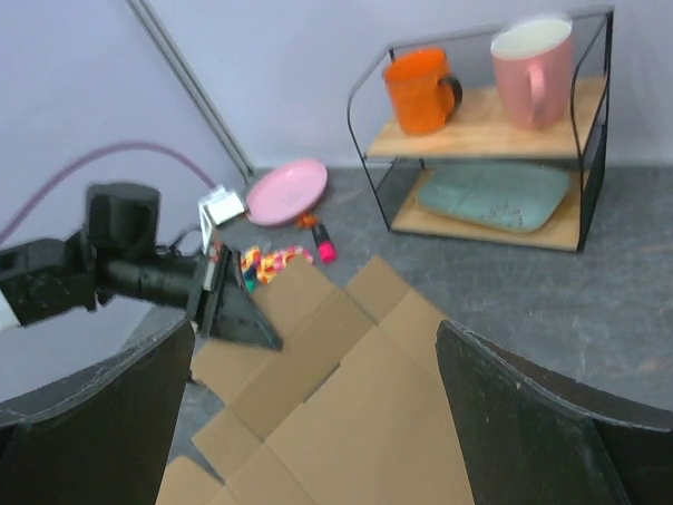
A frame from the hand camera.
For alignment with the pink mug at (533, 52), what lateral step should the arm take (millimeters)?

right 228 millimeters

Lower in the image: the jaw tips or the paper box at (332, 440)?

the paper box at (332, 440)

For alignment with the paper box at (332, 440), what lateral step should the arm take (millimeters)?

right 17 millimeters

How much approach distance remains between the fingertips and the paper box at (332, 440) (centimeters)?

roughly 7.8 centimeters

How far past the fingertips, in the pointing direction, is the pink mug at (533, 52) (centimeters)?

roughly 38.1 centimeters

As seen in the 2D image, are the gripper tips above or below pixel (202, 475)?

above

